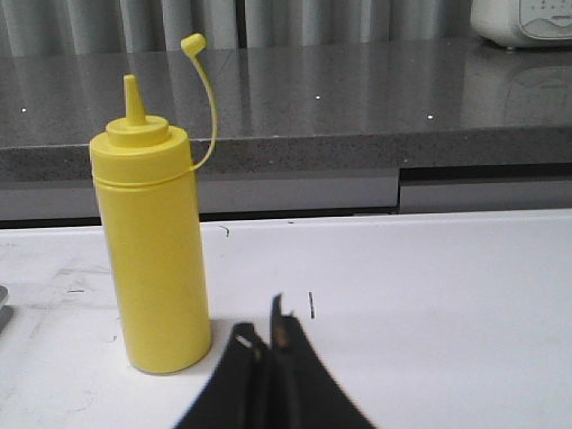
Out of point column 119, row 16 and point column 562, row 49, closest to the camera is point column 562, row 49.
Along the camera's viewing axis, point column 146, row 155 is 320 millimetres out.
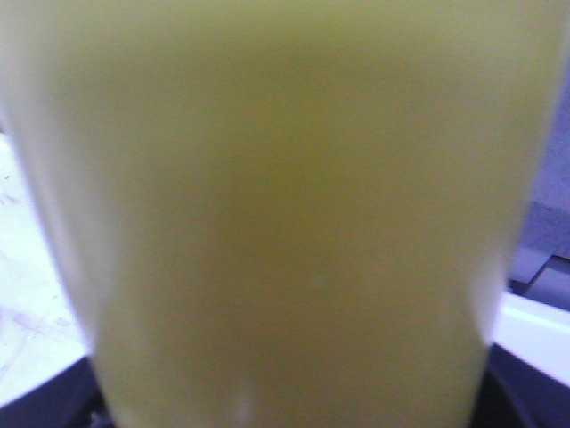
Out of point column 202, row 216 and point column 16, row 209, closest to the camera is point column 202, row 216.
Along the camera's viewing axis, point column 561, row 325 is 354 millimetres out.
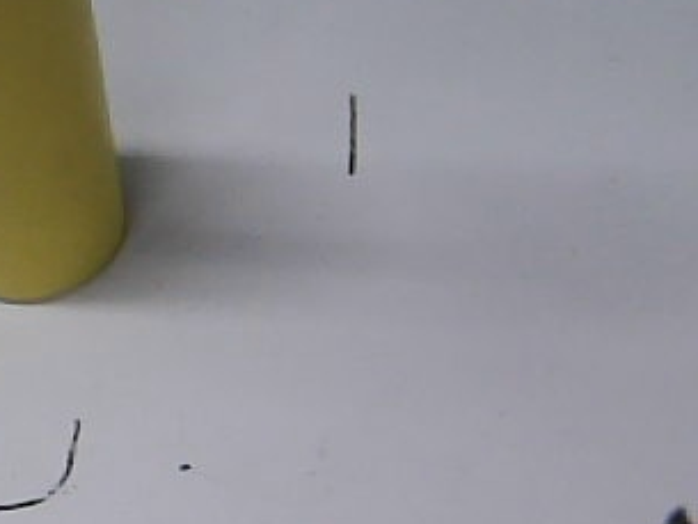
Out of point column 477, row 17 and point column 451, row 321, closest to the camera is point column 451, row 321.
Along the camera's viewing axis, point column 490, row 200 is 404 millimetres out.
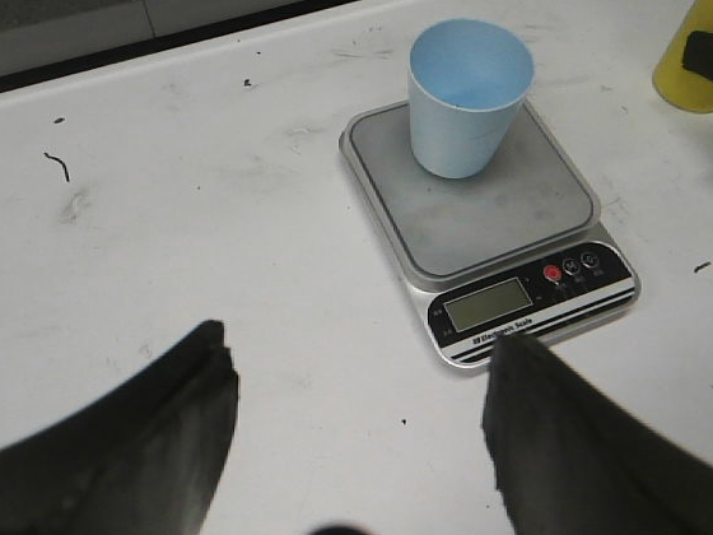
Out of point column 222, row 525 and point column 362, row 103, closest to the camera is point column 222, row 525.
Along the camera's viewing axis, point column 363, row 519 is 359 millimetres out.
